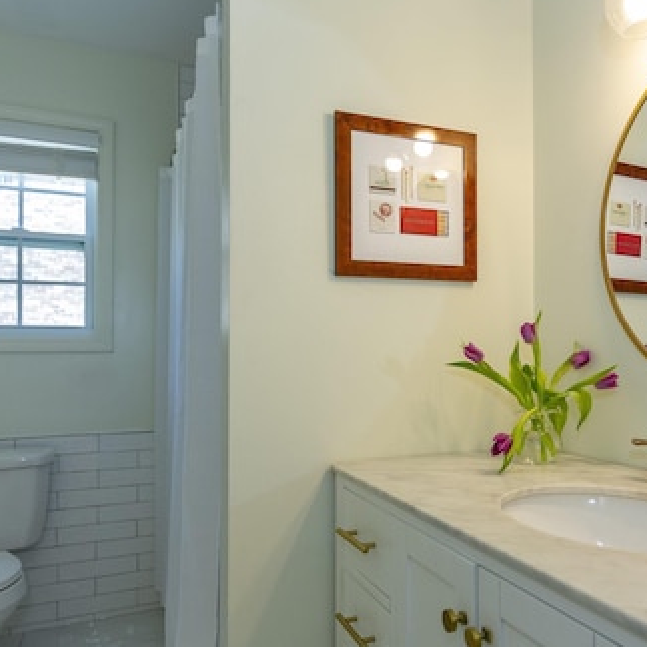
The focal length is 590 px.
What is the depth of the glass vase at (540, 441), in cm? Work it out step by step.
Endpoints: (543, 417), (543, 464)
Actual span ≈ 11.1 cm
Apparent span = 464 − 417 = 47 px
Depth = focal length × actual span ÷ apparent span = 590 × 11.1 ÷ 47 = 139.3 cm
